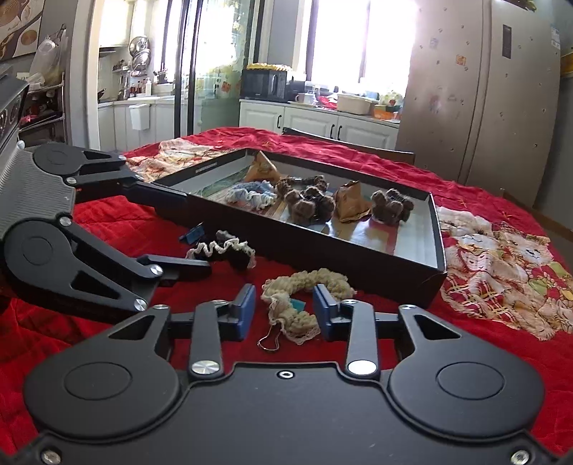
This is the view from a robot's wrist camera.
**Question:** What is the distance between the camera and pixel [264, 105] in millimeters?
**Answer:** 2047 millimetres

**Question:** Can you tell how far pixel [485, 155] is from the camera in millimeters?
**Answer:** 1089 millimetres

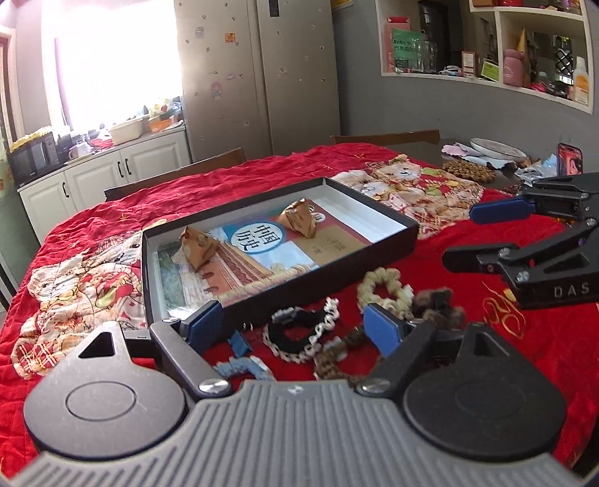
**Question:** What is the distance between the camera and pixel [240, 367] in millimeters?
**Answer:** 211 millimetres

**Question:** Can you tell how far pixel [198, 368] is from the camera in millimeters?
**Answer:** 69 millimetres

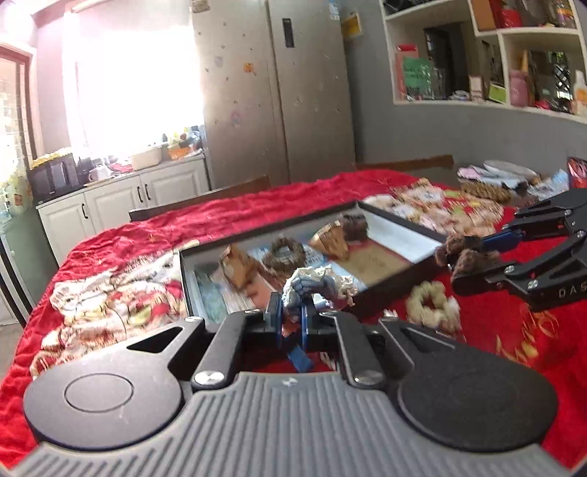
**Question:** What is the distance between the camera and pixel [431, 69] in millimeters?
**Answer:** 1086 millimetres

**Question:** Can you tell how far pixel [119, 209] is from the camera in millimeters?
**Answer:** 1619 millimetres

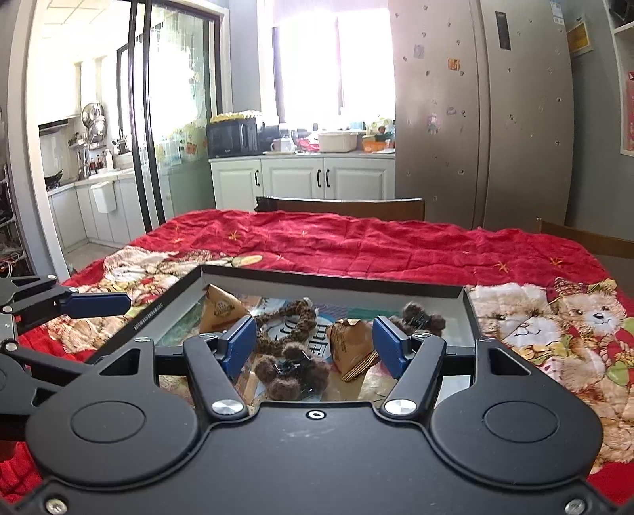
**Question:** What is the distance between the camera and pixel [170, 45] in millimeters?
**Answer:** 1639 millimetres

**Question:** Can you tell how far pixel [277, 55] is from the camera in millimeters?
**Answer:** 2060 millimetres

